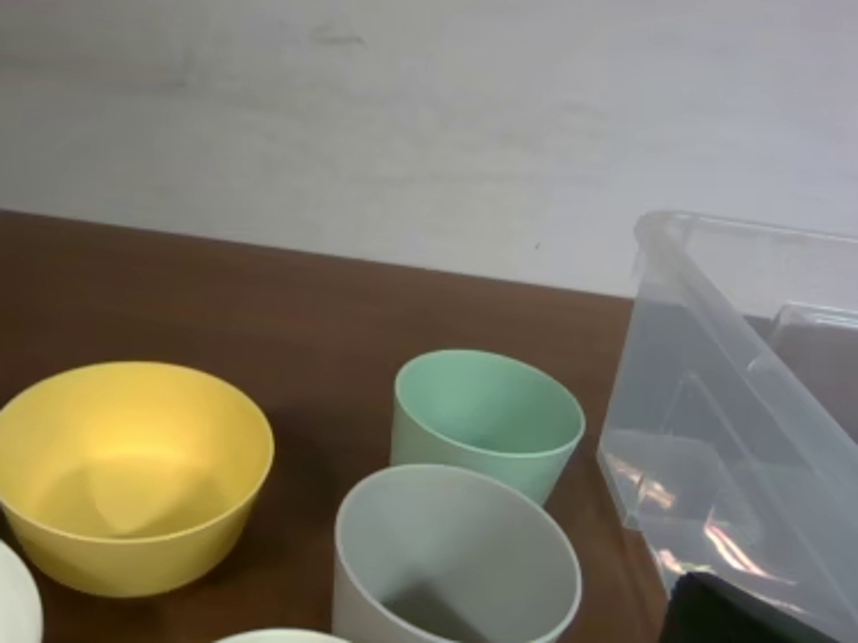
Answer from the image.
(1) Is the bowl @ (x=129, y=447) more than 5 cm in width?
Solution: Yes.
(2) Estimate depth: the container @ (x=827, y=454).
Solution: Around 21.0 cm.
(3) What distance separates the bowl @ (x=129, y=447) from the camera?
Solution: I'd say 36.9 cm.
